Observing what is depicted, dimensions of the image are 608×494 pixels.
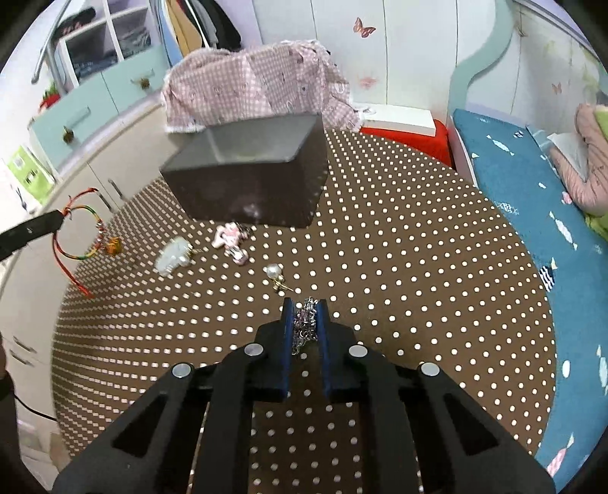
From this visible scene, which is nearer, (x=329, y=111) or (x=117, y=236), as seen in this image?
(x=117, y=236)

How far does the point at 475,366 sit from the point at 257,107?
0.835 metres

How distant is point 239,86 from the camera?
2.186ft

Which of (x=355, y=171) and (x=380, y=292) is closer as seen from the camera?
(x=380, y=292)

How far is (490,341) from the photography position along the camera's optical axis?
11.1 centimetres

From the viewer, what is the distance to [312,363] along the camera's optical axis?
0.131 meters

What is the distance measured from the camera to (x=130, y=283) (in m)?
0.196

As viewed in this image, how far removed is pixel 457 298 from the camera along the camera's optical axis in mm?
137

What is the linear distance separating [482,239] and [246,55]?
84.6 centimetres

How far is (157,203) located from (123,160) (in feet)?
2.345

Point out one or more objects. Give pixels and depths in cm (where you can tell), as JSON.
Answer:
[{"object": "pink charm", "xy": [230, 241], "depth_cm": 19.1}, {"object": "pale jade-like pendant", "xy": [172, 258], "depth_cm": 19.6}, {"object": "braided bracelet", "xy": [78, 243]}, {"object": "polka-dot desk", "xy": [399, 266], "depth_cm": 16.2}, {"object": "silver chain", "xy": [306, 323]}, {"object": "pearl earring", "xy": [274, 274], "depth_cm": 16.8}]

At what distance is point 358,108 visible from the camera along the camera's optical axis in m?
1.083

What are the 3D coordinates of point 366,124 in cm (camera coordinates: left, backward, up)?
(-31.5, -103.5, 61.9)

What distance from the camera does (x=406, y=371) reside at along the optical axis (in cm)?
6.9

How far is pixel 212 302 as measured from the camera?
16.9 centimetres

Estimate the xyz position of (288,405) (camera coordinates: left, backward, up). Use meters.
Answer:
(0.009, -0.116, -0.093)

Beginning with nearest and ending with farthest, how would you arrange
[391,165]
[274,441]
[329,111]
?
[274,441], [391,165], [329,111]

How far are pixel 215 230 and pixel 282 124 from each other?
12.1cm
